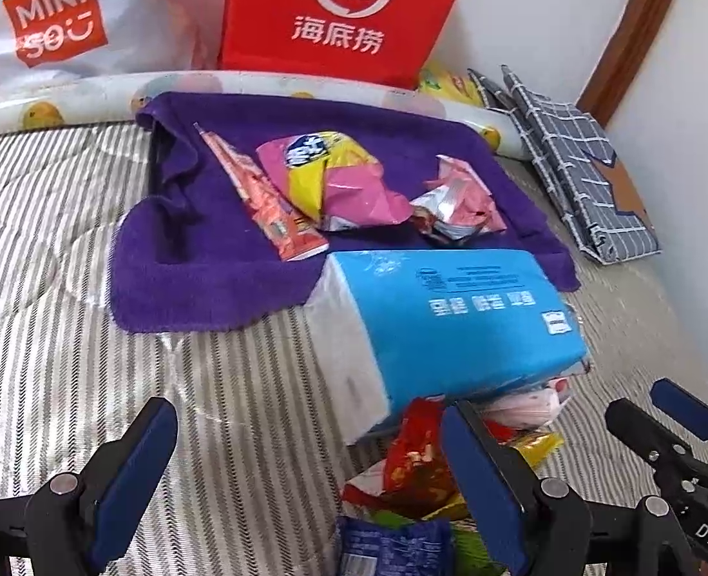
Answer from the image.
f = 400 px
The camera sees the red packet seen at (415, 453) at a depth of 6.3 in.
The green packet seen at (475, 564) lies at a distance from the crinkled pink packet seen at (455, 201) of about 8.8 in.
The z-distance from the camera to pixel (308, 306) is 9.1 in.
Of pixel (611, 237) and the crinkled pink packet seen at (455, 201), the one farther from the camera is pixel (611, 237).
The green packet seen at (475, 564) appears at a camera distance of 4.8 in.
